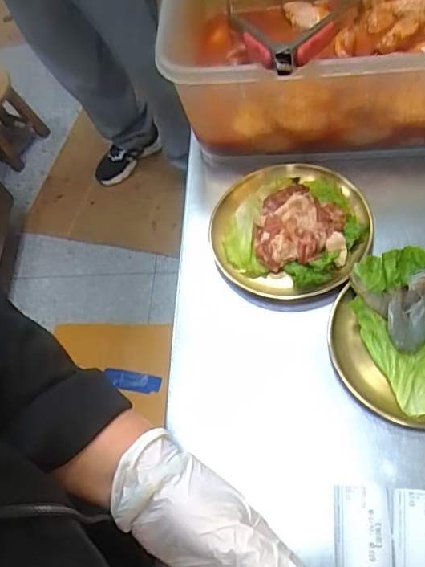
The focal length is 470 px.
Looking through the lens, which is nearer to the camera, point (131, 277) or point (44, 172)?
point (131, 277)

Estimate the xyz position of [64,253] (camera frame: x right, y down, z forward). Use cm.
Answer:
(-46.6, -8.8, 155.1)

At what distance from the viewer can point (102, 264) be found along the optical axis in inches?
59.72

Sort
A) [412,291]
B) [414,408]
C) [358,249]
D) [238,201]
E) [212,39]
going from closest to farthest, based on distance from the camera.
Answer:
[414,408] < [412,291] < [358,249] < [238,201] < [212,39]

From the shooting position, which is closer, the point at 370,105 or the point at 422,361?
the point at 422,361

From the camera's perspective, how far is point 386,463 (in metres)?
0.371

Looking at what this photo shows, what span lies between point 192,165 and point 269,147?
9.9 cm

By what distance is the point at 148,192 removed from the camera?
1594mm

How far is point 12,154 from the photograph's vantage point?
1788mm

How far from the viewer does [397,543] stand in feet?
1.090

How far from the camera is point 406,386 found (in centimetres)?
38.9

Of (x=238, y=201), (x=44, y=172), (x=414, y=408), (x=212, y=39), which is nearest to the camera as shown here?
(x=414, y=408)

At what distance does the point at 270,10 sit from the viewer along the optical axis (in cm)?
59.9

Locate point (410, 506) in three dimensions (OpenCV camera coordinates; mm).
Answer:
(155, 174, 337)

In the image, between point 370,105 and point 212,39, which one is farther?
point 212,39

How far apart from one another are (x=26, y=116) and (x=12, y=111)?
0.150 ft

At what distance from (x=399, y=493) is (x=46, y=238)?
1.455 metres

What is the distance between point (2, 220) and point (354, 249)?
151.2cm

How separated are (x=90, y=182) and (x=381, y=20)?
121.9 centimetres

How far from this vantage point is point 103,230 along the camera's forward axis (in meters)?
1.602

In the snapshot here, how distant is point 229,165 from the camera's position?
0.565 metres

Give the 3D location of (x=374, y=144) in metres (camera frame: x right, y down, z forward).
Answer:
(0.173, -0.145, 0.506)

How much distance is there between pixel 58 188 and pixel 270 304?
1376 mm
